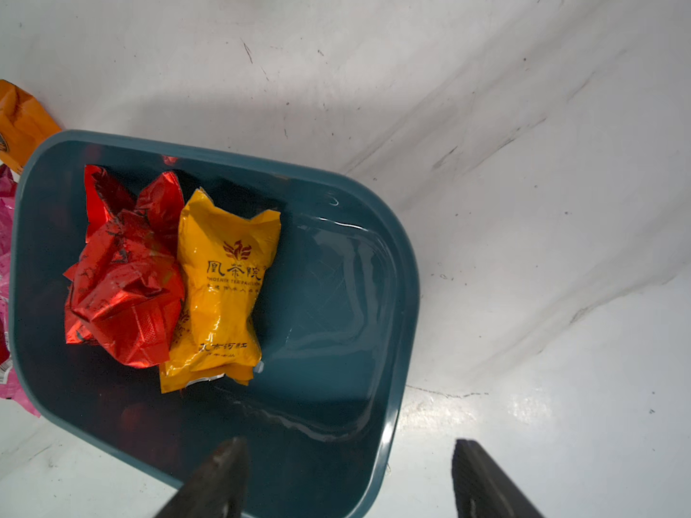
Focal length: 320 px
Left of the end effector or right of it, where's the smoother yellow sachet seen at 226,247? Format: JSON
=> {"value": "left"}
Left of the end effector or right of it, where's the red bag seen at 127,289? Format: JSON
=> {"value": "left"}
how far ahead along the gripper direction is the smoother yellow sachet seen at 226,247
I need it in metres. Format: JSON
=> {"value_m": 0.097}
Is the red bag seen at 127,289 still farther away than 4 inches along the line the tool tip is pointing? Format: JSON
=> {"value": false}
